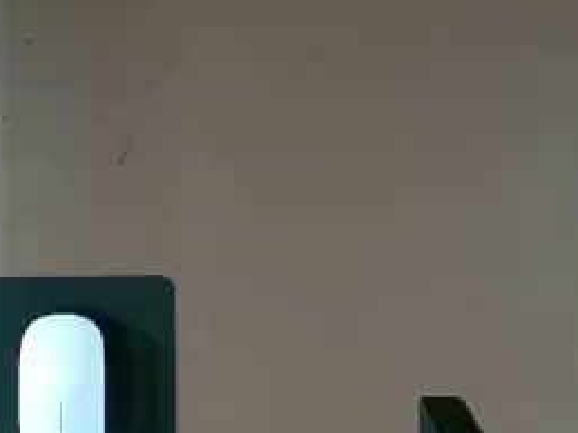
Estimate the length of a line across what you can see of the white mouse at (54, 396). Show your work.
Actual span ≈ 5.6 cm
Edge pixels: (18, 396), (103, 396)
Apparent span = 103 − 18 = 85 px
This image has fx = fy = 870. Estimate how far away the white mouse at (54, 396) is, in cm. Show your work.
Distance from the camera = focal length × actual span ÷ apparent span = 870 × 5.6 ÷ 85 = 57.3 cm
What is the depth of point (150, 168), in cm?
58.8
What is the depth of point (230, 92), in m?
0.587
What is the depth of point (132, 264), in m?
0.591
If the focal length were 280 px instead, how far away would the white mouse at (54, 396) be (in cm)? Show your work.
Distance from the camera = focal length × actual span ÷ apparent span = 280 × 5.6 ÷ 85 = 18.4 cm
